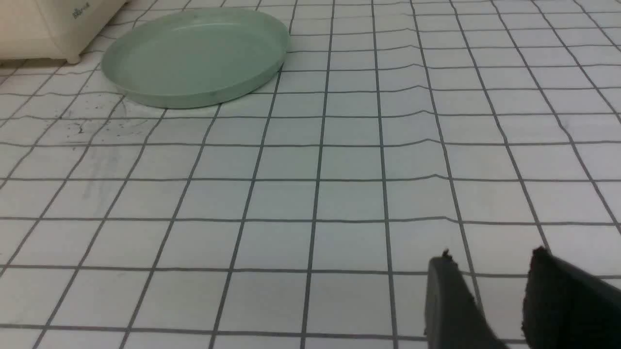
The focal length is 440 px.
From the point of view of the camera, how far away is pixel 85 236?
0.960 ft

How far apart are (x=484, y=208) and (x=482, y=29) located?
0.270m

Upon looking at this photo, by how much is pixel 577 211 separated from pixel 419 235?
0.341 ft

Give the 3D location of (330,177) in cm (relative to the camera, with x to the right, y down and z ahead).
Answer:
(0.7, -0.4, 32.1)

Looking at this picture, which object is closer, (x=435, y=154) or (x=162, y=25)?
(x=435, y=154)

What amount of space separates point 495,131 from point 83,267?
30.9cm

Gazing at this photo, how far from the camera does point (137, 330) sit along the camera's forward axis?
241 mm

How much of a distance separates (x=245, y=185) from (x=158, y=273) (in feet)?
0.282

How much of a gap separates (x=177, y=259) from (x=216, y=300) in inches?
1.66

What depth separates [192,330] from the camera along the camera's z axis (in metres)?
0.239

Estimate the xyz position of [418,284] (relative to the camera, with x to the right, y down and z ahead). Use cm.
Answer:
(5.6, 5.8, 25.1)

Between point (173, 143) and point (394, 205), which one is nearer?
point (394, 205)

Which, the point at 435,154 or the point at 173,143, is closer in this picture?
the point at 435,154

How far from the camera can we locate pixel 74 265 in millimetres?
276

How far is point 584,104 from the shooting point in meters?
0.366

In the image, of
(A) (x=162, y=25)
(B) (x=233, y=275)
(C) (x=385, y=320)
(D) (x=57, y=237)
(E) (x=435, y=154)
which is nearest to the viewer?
(C) (x=385, y=320)

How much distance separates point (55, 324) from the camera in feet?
0.808

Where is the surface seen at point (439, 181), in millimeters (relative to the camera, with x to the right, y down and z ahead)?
(84, -1, 312)

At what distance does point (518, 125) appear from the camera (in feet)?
1.156

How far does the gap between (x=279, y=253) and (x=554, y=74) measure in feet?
1.005

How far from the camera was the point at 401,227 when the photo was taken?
28.3 cm

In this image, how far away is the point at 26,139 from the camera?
37.6cm

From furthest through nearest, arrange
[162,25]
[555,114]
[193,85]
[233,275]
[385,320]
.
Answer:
[162,25] → [193,85] → [555,114] → [233,275] → [385,320]
